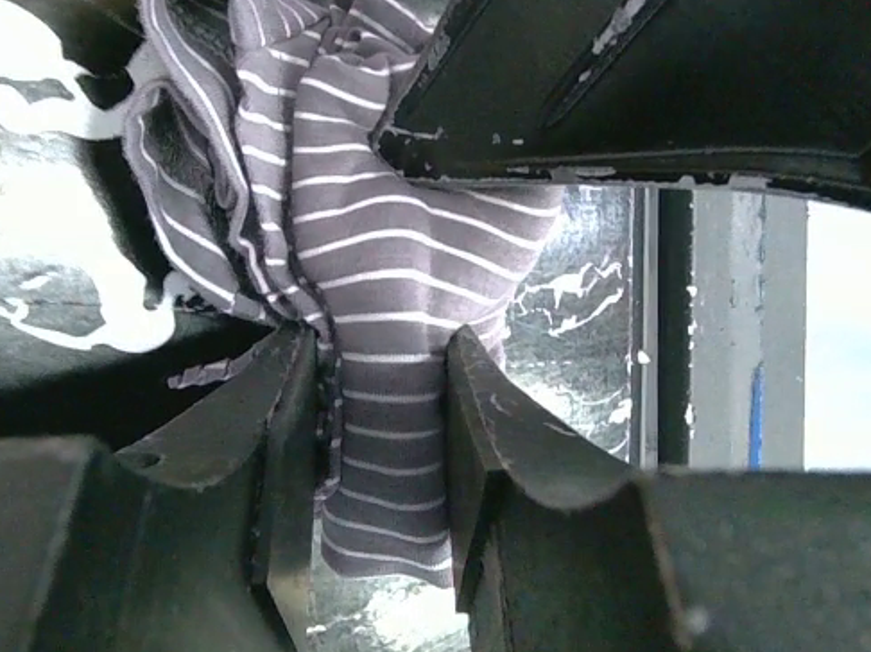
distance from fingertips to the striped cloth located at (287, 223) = 0.04 metres
